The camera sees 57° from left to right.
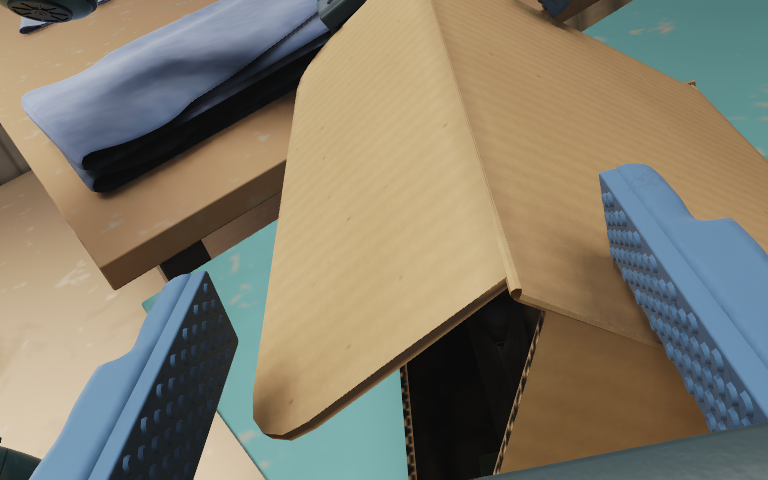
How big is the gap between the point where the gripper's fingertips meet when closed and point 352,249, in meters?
0.032

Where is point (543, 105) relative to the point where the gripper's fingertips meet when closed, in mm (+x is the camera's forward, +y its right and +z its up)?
(64, 44, 46)

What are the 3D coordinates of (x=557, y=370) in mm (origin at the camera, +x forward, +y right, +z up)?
(134, 33, -25)

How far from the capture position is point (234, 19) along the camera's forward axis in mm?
745

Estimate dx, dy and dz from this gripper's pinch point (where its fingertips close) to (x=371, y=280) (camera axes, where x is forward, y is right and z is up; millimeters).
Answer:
(12, -8, -5)

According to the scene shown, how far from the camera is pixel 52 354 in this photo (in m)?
1.851

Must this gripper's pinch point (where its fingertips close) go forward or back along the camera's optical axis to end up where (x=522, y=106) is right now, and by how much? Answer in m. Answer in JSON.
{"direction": "forward", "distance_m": 0.054}

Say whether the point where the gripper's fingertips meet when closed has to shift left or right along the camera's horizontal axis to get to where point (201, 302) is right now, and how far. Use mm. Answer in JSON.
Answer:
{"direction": "left", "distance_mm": 43}

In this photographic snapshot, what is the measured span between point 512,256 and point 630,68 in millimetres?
229

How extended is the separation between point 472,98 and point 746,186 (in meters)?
0.123

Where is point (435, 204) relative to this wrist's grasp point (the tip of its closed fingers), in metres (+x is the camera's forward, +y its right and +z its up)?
(0.010, 0.007, 0.013)

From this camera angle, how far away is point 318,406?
5.88 inches

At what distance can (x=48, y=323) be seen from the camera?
1974 millimetres

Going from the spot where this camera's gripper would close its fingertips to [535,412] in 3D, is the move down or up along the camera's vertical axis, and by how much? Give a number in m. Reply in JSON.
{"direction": "down", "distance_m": 0.030}

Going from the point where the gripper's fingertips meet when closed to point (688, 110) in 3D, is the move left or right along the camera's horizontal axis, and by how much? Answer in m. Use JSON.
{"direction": "right", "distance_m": 0.129}

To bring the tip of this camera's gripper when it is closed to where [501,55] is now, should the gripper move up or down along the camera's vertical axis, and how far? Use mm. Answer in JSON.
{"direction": "up", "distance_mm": 67}

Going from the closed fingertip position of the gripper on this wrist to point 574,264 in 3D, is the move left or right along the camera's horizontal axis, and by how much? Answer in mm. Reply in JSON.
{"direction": "right", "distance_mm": 33}

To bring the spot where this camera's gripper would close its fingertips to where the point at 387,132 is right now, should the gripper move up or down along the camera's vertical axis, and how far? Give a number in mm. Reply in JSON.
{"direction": "up", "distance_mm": 37}

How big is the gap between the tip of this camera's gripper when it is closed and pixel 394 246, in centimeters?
1.4

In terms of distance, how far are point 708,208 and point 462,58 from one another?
8.7 centimetres
